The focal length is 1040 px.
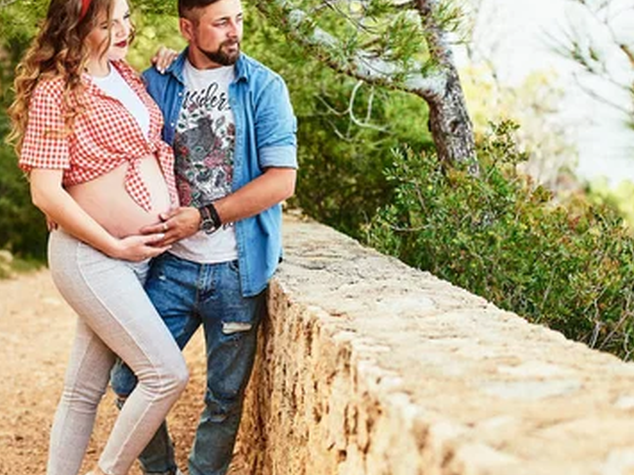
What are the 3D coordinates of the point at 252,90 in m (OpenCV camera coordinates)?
(-0.23, -0.52, 3.65)

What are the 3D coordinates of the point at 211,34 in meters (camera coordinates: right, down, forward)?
(-0.36, -0.70, 3.58)

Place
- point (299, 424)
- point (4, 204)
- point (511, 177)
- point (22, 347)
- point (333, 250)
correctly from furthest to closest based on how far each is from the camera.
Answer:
point (4, 204) > point (22, 347) > point (511, 177) > point (333, 250) > point (299, 424)

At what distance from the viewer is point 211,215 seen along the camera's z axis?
3.54 meters

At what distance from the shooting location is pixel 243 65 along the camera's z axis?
367 cm

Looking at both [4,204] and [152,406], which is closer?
[152,406]

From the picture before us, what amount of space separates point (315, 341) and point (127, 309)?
707 millimetres

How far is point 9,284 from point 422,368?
7.78 meters

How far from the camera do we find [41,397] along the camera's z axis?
6002mm

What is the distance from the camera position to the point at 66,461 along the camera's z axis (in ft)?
12.1

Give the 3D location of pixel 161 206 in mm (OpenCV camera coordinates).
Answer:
(-531, -107, 3553)

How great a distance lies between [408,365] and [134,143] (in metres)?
1.47

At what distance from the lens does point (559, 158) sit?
13.3 m

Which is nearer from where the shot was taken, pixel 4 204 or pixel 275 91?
pixel 275 91

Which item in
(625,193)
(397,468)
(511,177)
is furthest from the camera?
(625,193)

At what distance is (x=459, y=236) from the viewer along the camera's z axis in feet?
16.1

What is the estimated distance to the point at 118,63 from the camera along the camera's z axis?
12.1 ft

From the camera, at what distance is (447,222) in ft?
16.7

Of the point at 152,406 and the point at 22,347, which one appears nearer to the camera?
the point at 152,406

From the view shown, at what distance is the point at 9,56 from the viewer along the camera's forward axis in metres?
11.3

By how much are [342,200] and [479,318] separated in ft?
12.4

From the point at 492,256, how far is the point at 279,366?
1.55 m

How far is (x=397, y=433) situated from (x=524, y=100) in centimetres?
1143
